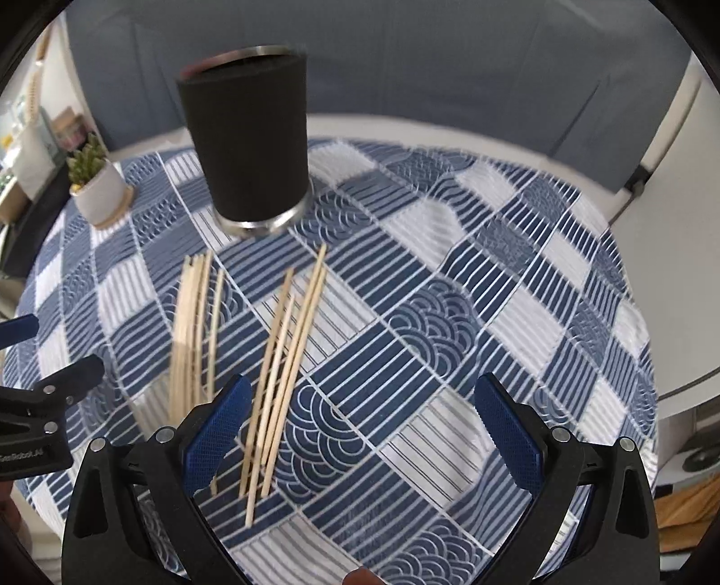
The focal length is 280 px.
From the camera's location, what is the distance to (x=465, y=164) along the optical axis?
0.34 m

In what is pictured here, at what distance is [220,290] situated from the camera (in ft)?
0.73

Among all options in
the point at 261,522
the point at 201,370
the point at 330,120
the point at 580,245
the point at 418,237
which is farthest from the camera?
the point at 330,120

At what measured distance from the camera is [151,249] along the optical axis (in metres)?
0.24

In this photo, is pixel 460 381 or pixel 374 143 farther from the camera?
pixel 374 143

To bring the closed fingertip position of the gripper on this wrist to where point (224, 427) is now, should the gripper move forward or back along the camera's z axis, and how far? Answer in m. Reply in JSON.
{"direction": "back", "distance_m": 0.046}

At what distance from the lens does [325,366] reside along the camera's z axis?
0.668ft

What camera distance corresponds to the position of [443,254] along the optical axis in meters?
0.26

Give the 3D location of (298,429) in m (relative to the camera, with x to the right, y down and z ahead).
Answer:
(-0.043, 0.092, 0.180)

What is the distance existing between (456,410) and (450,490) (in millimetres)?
65

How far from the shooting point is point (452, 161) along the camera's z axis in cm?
34.0

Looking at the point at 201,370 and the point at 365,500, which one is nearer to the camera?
the point at 365,500

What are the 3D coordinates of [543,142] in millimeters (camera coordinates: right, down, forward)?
(335, -286, 363)

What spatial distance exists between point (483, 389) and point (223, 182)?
23.8 centimetres

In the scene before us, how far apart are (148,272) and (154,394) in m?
0.13

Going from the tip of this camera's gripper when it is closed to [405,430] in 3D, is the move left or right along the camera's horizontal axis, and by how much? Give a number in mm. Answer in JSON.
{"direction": "right", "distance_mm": 32}

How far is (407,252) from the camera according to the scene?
25.9 cm

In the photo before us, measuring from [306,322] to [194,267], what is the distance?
128mm

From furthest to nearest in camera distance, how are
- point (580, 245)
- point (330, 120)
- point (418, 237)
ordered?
point (330, 120)
point (580, 245)
point (418, 237)

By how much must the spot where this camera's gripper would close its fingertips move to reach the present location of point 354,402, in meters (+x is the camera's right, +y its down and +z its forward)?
(-0.005, 0.038, 0.064)

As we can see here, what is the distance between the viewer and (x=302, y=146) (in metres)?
0.22

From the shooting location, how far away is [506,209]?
1.015 feet

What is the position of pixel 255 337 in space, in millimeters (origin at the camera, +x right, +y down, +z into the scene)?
(-83, 30, 208)

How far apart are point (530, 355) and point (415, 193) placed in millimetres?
214

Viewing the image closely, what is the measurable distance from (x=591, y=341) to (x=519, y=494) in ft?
0.62

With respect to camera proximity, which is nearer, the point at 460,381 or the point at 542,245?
the point at 460,381

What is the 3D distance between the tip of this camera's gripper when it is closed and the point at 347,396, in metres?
0.07
